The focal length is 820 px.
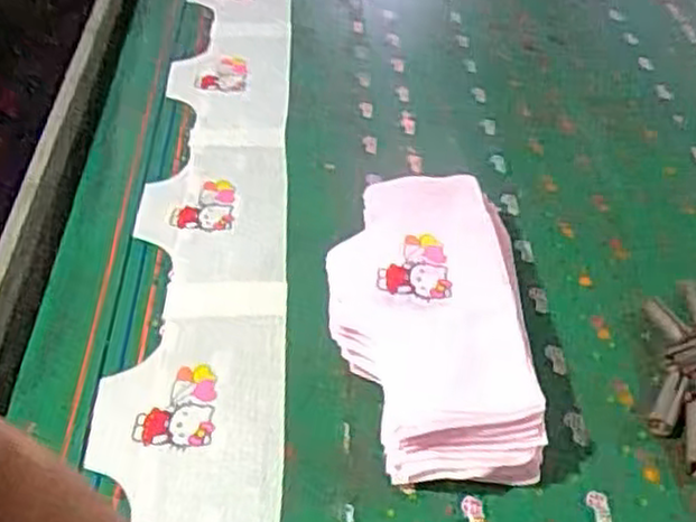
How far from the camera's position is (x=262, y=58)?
1.156 meters

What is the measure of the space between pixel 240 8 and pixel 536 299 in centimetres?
75.8

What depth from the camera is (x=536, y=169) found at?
99.0 cm

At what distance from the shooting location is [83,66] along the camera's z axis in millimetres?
1133

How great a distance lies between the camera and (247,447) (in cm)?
67.9

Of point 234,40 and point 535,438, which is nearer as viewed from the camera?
point 535,438

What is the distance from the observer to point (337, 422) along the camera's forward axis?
696mm

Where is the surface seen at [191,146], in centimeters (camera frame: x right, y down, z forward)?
(-18.6, -13.7, 99.2)

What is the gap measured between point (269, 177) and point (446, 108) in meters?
0.275

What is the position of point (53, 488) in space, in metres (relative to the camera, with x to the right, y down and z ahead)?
(-0.153, 0.119, 0.438)

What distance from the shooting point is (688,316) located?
781mm

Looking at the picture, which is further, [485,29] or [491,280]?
[485,29]

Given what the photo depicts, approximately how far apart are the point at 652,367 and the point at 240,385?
37.6 cm

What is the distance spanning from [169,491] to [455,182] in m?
0.417

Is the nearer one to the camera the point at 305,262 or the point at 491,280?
the point at 491,280

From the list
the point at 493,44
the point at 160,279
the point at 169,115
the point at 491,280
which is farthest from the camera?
the point at 493,44

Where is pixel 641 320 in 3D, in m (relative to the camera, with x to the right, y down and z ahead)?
(0.293, 0.060, 0.807)

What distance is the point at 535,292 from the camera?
81.5 centimetres

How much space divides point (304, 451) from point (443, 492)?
118 mm

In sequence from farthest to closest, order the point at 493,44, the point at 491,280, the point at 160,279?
1. the point at 493,44
2. the point at 160,279
3. the point at 491,280

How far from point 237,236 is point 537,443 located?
401mm

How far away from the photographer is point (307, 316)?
0.776 m

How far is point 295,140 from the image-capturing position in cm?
101.0
